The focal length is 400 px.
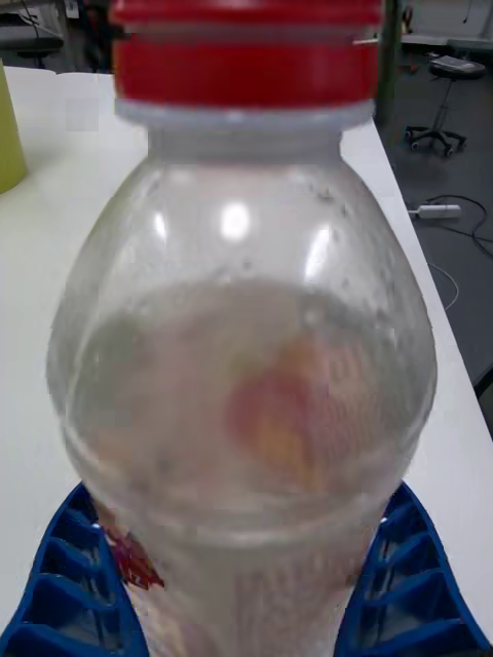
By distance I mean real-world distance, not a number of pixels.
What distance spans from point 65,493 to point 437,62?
320.2 cm

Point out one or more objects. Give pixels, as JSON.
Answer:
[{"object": "bottle", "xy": [248, 390]}]

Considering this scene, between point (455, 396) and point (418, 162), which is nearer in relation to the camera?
point (455, 396)

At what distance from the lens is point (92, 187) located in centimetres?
43.8

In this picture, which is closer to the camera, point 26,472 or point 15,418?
point 26,472

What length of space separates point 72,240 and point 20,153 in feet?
0.540

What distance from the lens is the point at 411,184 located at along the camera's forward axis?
7.719 feet

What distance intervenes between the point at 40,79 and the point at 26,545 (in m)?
0.832

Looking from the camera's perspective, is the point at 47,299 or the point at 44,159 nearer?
the point at 47,299

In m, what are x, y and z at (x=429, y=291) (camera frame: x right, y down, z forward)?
(0.151, -0.032, 0.329)

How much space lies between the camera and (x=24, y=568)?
0.178 metres

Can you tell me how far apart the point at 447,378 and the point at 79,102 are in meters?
0.686

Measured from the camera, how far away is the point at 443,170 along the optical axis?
248.6 centimetres

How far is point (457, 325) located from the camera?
152.9 cm

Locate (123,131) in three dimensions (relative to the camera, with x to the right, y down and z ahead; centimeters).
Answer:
(-16.9, -27.7, 55.9)

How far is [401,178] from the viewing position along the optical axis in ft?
7.897

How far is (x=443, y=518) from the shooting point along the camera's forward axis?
0.200 metres

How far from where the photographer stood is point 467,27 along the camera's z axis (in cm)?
361.0
